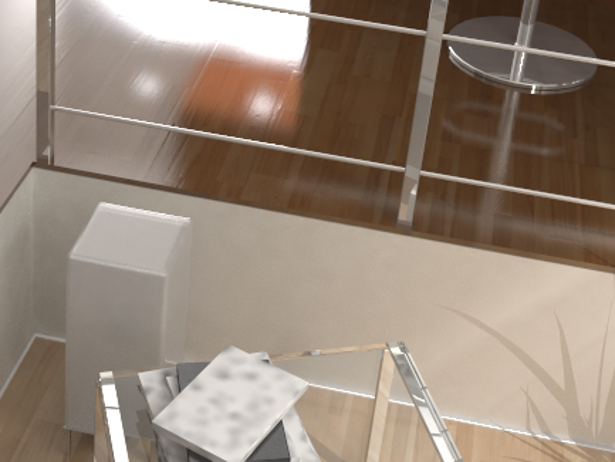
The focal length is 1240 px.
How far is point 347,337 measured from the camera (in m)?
2.68

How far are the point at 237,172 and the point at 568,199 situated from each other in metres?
0.68

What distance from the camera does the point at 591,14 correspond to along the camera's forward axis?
3.44m

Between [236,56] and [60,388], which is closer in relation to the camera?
[60,388]

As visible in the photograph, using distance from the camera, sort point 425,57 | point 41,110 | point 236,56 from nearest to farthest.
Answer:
point 425,57 → point 41,110 → point 236,56

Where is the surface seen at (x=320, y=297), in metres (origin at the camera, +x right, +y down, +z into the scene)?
(0.03, 0.13, 2.63)

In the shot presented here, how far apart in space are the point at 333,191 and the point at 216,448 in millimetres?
806

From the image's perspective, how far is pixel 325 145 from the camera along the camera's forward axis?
107 inches

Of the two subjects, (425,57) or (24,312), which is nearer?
(425,57)

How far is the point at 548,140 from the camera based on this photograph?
284 cm

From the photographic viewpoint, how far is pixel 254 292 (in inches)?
104

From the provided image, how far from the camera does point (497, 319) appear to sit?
2581 mm

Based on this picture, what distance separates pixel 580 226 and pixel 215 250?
75 cm

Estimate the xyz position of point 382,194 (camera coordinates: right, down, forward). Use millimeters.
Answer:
(155, -78, 2594)

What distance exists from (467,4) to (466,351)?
117 centimetres

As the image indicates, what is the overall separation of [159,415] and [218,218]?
0.68 m

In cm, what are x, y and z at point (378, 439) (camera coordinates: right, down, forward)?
(11, 33, 210)

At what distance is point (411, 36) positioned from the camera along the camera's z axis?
127 inches

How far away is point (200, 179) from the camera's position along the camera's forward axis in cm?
257

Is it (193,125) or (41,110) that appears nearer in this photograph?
(41,110)

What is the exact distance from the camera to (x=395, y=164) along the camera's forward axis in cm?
269

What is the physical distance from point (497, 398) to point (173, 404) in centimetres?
94

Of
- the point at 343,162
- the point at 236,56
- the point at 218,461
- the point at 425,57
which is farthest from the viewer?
the point at 236,56
